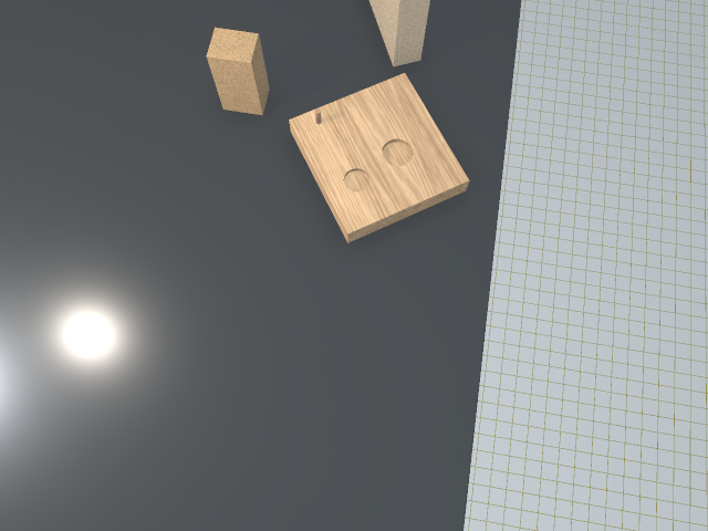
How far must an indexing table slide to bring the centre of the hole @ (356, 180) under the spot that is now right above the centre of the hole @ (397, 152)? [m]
0.08

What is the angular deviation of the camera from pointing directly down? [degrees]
20

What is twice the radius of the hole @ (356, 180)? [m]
0.04

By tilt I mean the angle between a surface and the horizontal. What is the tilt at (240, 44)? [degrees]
0

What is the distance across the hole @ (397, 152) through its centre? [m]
0.05

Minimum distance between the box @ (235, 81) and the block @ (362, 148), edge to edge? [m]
0.05

